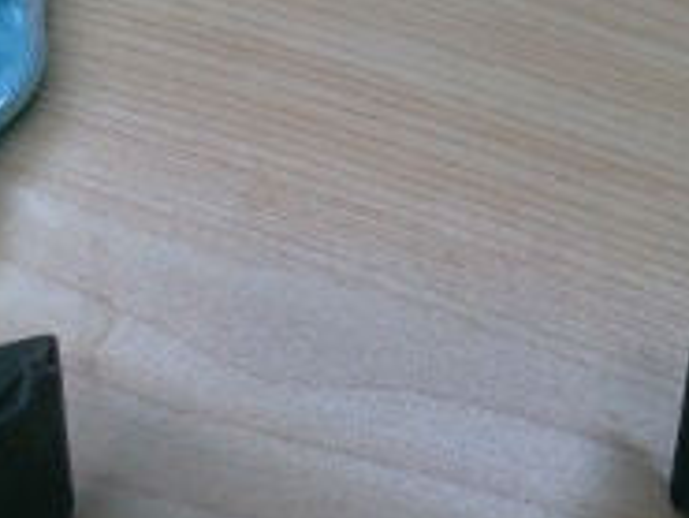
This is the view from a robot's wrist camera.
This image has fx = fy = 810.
[INFO] 3D dist the surface at (x=325, y=195) to the surface at (x=147, y=35): 0.05 metres
[INFO] measured distance the surface at (x=370, y=452) to the surface at (x=612, y=98): 0.08 metres
[INFO] distance camera to the surface at (x=325, y=195): 0.13 metres
[INFO] depth of the surface at (x=612, y=452): 0.11 metres
[INFO] the surface at (x=612, y=98) or the surface at (x=76, y=322) in front: the surface at (x=76, y=322)
[INFO] depth reading for the surface at (x=370, y=452): 0.11 metres
[INFO] distant one of the surface at (x=147, y=35), the surface at (x=456, y=333): the surface at (x=147, y=35)
